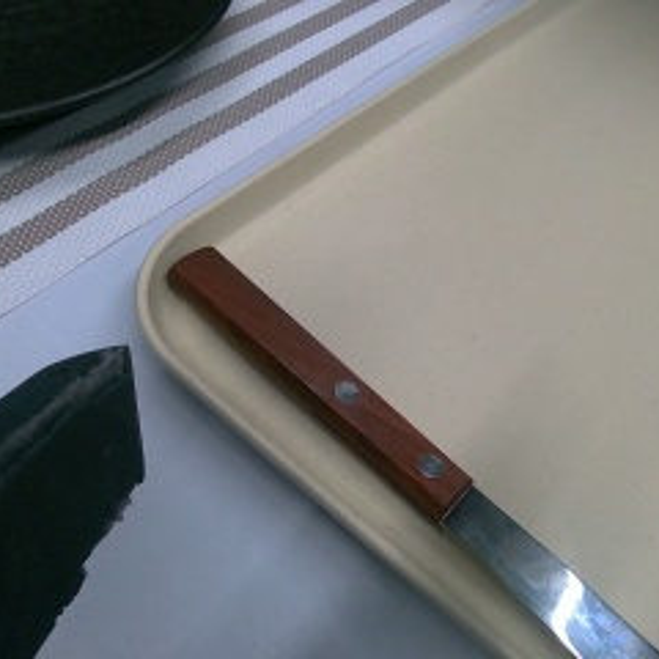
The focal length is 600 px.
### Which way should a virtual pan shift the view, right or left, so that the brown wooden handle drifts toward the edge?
right

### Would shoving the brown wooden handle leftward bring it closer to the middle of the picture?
no

